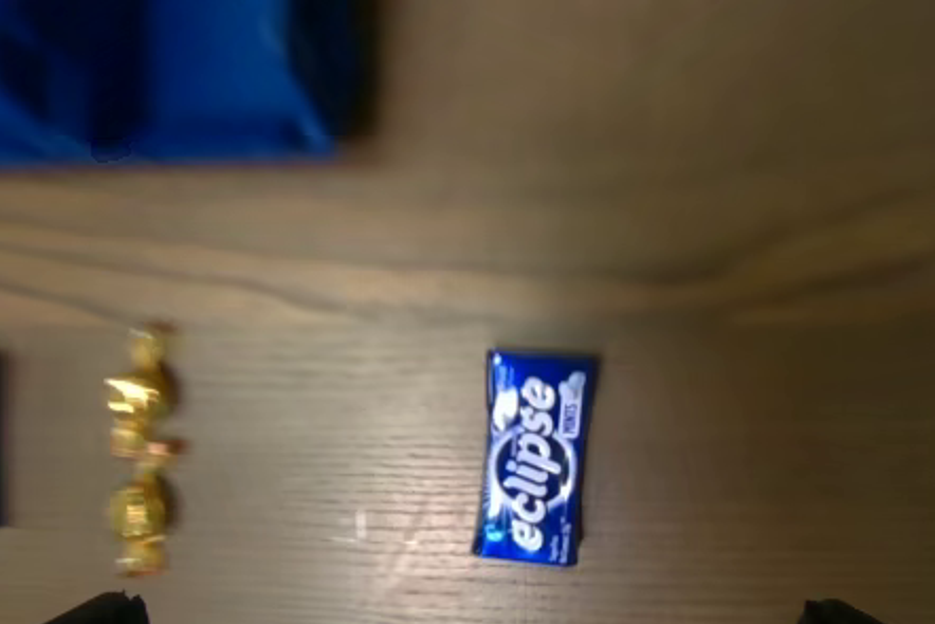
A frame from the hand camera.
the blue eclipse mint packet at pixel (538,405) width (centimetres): 3.3
